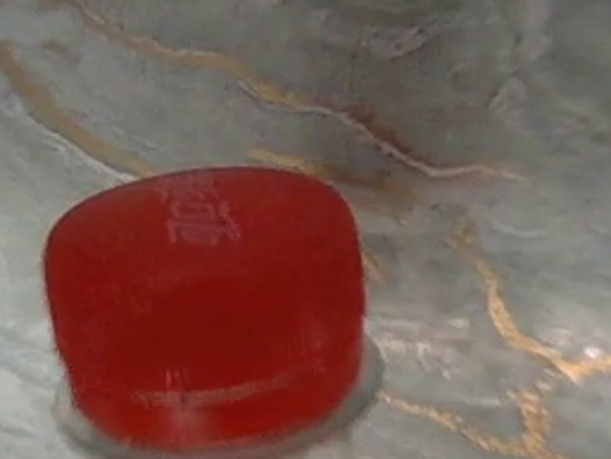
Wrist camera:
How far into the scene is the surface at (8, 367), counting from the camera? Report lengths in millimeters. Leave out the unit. 152
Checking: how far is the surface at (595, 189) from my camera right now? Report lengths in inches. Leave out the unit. 4.1
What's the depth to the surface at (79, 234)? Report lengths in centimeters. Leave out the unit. 8.4
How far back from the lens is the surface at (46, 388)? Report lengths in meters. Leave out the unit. 0.150
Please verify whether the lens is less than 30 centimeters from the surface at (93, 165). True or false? true
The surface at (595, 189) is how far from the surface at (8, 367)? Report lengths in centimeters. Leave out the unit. 9.8
